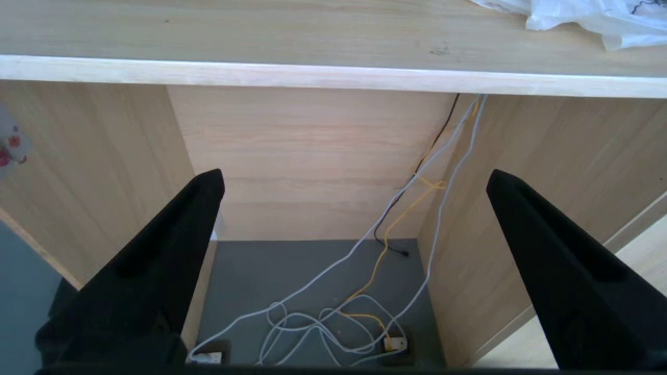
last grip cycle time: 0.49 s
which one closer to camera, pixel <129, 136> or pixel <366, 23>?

pixel <366, 23>

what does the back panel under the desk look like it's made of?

light wood or plywood

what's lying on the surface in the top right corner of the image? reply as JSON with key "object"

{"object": "white plastic bag"}

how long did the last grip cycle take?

0.49 s

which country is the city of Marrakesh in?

Morocco

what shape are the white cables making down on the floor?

loose, tangled loops

